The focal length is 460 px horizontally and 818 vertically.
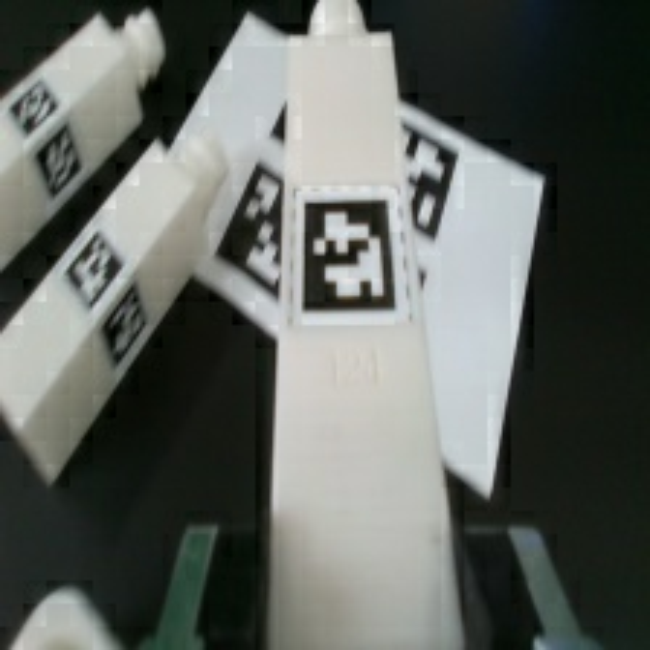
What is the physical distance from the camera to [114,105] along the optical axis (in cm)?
27.3

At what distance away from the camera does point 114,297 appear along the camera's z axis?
21.0 centimetres

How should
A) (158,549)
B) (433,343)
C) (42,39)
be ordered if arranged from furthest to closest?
(42,39)
(433,343)
(158,549)

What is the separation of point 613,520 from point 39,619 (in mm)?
239

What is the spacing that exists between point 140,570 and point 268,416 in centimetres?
6.7

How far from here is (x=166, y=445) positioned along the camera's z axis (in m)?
0.217

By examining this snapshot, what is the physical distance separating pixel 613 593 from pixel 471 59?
210 mm

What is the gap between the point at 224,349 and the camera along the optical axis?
0.236m

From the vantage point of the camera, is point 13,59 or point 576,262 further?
point 13,59

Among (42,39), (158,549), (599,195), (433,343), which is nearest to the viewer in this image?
(158,549)

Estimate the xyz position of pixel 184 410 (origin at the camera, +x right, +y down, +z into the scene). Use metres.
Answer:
(-0.071, 0.025, 0.224)

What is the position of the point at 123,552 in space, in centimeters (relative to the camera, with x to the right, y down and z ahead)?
(-9.0, 5.7, 20.0)

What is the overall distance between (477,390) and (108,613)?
17.8 cm

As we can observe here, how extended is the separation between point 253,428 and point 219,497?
24 millimetres

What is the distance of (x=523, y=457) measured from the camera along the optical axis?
220 millimetres

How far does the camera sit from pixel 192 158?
24.7cm

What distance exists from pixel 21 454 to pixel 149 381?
0.194 feet

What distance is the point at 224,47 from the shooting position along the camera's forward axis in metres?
0.318

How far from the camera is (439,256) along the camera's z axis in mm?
260

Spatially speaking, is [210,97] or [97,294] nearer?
[97,294]

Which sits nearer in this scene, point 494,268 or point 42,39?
point 494,268

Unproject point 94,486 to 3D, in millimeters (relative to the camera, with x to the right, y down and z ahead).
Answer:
(-107, 43, 210)

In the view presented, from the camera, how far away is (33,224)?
0.256 meters
